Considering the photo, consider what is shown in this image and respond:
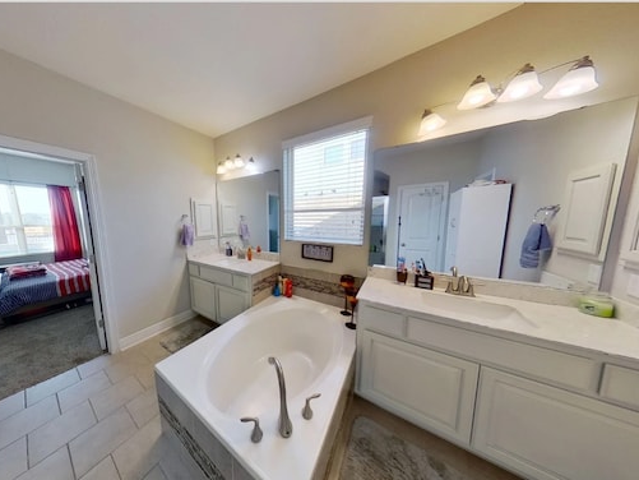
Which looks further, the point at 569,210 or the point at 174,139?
the point at 174,139

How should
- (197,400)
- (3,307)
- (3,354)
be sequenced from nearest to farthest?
(197,400) < (3,354) < (3,307)

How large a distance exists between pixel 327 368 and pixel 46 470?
170 centimetres

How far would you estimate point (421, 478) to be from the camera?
130 cm

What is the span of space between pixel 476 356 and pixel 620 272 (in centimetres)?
89

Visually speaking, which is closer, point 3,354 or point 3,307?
point 3,354

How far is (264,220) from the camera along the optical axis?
2587mm

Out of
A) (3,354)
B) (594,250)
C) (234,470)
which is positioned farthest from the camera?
(3,354)

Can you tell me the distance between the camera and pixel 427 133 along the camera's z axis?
68.9 inches

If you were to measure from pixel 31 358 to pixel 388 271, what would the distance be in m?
3.53

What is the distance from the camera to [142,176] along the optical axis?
2.05 meters

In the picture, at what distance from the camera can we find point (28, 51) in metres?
1.24

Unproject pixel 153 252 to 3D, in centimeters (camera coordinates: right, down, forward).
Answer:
(-194, 14, 223)

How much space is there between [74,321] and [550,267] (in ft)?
15.6

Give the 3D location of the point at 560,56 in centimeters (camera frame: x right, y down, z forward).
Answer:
(129, -101, 142)

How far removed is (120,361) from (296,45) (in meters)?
3.09

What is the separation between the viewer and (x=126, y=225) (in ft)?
6.47

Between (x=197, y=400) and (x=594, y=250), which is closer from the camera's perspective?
(x=197, y=400)

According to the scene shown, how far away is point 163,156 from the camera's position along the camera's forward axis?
2.22 m

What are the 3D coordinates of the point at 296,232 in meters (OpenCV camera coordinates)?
(-0.31, -0.08, 2.37)

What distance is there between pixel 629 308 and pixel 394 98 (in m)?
1.82

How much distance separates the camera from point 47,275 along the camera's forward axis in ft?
8.53

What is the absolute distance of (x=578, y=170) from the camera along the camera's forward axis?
1.48 meters
